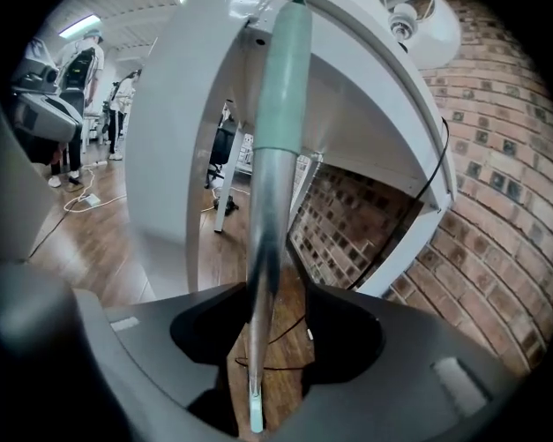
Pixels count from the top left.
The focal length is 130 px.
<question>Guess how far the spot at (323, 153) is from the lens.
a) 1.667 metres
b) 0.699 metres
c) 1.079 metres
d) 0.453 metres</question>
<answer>b</answer>
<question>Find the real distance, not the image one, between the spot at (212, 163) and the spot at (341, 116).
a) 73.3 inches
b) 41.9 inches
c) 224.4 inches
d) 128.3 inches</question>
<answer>a</answer>
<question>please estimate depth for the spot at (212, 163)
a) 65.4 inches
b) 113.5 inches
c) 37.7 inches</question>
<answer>a</answer>
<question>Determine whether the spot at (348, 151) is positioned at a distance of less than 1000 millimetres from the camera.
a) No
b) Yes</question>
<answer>b</answer>
